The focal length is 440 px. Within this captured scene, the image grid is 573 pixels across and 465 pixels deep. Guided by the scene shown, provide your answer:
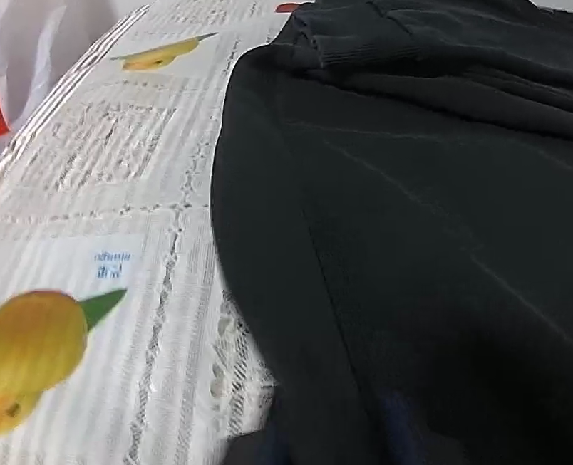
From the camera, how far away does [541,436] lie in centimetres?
10.7

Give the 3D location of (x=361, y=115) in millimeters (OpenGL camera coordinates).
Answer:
(39, 64, -229)

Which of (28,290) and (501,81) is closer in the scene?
(28,290)

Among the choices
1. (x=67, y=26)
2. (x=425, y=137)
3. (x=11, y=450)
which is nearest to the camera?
(x=11, y=450)

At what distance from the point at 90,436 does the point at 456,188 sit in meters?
0.17

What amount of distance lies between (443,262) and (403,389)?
5.4cm

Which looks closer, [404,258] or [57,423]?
[57,423]

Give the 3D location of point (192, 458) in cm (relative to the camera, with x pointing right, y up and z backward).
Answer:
(-2.8, -6.2, -11.0)

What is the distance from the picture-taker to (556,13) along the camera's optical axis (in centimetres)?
42.3

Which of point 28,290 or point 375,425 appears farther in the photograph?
point 28,290

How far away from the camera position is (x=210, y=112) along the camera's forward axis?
9.56 inches

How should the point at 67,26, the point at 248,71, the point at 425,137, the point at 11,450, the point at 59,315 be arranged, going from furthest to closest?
the point at 67,26
the point at 248,71
the point at 425,137
the point at 59,315
the point at 11,450

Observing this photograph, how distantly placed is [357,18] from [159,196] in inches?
7.35

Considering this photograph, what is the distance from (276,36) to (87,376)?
0.27 m

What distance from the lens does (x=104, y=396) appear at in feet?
0.41

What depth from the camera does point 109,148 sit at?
8.77 inches

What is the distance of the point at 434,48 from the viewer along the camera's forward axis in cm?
23.8

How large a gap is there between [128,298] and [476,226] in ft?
0.46

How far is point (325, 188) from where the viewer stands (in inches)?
7.34

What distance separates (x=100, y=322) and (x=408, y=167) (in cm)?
14.5

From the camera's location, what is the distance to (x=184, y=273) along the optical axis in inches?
6.24

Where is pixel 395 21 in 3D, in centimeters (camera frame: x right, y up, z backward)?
(6.7, 14.1, -25.9)

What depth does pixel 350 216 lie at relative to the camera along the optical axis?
0.18 m
